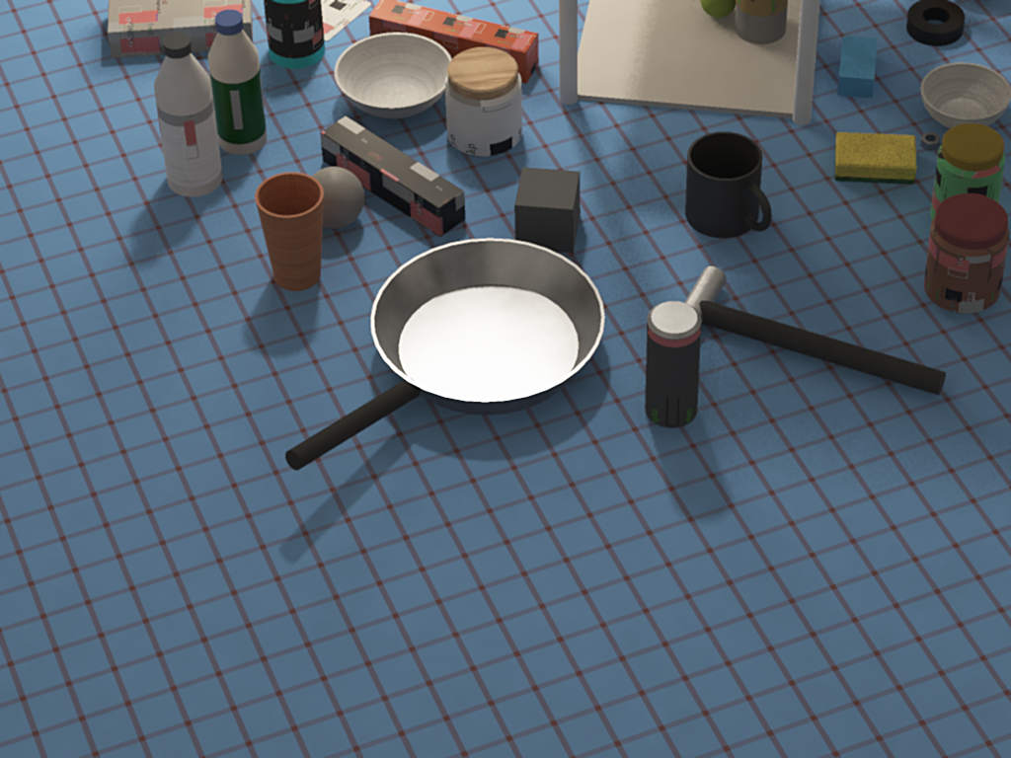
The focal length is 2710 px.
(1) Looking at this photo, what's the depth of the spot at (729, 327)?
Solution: The distance from the camera to the spot at (729, 327) comes out to 2.81 metres.
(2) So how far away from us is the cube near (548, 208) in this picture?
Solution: The photo places the cube near (548, 208) at a depth of 2.87 metres.
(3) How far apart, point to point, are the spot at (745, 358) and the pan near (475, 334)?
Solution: Between the spot at (745, 358) and the pan near (475, 334), the distance is 0.28 metres.
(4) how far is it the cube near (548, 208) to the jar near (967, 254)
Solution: As the crow flies, the cube near (548, 208) to the jar near (967, 254) is 0.44 metres.
